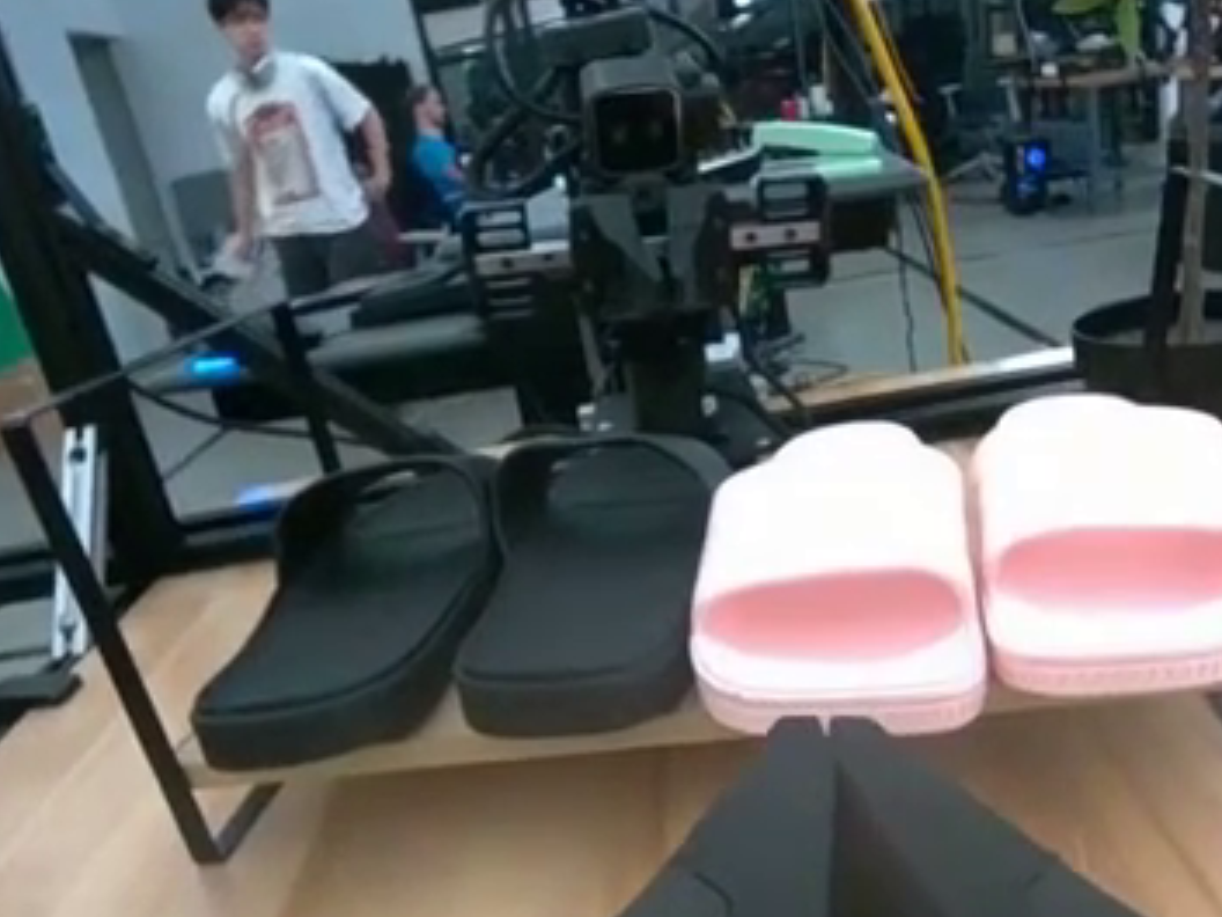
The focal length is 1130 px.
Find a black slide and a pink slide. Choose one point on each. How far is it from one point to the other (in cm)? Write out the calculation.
Black slide: at (328, 689), depth: about 37.7 cm
Pink slide: at (834, 599), depth: about 37.2 cm
Gap in the image plane: about 17.2 cm
Depth gap = 37.7 - 37.2 = 0.5 cm
Total distance = sqrt(gap in the image plane^2 + depth gap^2) = sqrt(17.2^2 + 0.5^2) = 17.2 cm
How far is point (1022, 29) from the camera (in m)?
5.253
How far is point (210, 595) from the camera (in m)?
0.696
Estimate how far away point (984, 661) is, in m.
0.355
